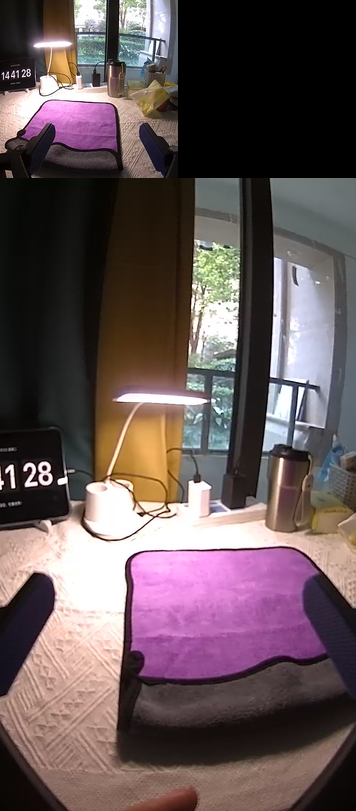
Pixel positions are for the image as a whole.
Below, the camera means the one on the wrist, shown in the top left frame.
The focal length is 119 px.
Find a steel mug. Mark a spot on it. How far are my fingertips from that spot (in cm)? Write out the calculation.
Where the fingertips would meet: pixel (98, 123), depth ≈ 12.9 cm
Steel mug: pixel (116, 80), depth ≈ 50.4 cm
Ahead = object depth − fingertip depth = 50.4 − 12.9 = 37.5 cm
Right of the fingertips ≈ 8.1 cm
Down from the fingertips ≈ -8.0 cm
Distance = √(ahead² + right² + down²) = √(37.5² + 8.1² + (-8.0)²) = 39.2 cm
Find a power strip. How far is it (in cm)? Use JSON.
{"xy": [93, 88], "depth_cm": 58.0}
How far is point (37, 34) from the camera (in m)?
0.523
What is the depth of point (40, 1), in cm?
42.8
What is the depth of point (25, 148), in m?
0.066
